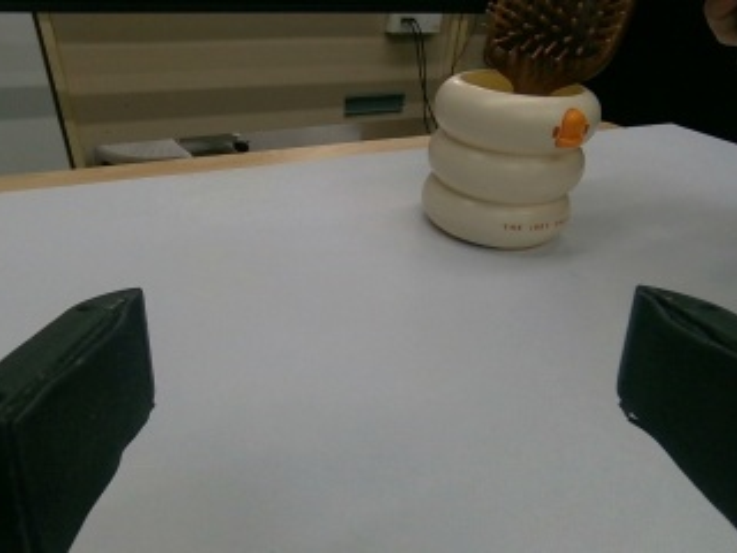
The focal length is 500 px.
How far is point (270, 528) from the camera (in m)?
0.164
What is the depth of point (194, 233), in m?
0.334
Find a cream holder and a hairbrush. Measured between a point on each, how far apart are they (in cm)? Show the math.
Cream holder: at (503, 150), depth: about 29.7 cm
Hairbrush: at (553, 38), depth: about 30.0 cm
Difference across the image: about 7.6 cm
Depth difference = 30.0 - 29.7 = 0.3 cm
Straight-line distance = sqrt(difference across the image^2 + depth difference^2) = sqrt(7.6^2 + 0.3^2) = 7.6 cm
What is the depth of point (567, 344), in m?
0.251
